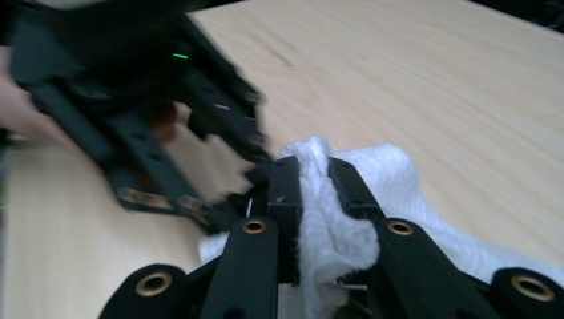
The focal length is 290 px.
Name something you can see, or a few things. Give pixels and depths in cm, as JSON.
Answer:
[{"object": "wipe", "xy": [333, 219], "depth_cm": 7.8}]

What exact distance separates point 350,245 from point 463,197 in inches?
6.72

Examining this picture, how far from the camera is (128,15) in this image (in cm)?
9.2

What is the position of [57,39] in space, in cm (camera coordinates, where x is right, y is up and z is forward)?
(-8.1, 4.4, 10.4)

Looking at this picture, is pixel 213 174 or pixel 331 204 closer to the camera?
pixel 331 204

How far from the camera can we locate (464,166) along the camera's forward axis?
21.9 cm

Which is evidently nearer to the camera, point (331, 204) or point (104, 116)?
point (331, 204)

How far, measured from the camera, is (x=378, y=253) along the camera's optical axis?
67 mm

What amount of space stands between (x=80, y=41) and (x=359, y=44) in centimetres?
32.0

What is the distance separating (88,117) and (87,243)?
10.7 cm

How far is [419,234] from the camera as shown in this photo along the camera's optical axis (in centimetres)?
6.7

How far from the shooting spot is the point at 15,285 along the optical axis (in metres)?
0.162

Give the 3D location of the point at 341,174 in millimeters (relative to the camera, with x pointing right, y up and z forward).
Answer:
(19, -5, 92)

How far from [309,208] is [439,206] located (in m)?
0.150

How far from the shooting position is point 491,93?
0.925 feet

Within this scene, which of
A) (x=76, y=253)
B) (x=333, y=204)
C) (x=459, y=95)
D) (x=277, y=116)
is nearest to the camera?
(x=333, y=204)

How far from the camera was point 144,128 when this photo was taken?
117 mm

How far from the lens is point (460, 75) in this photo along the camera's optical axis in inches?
11.97
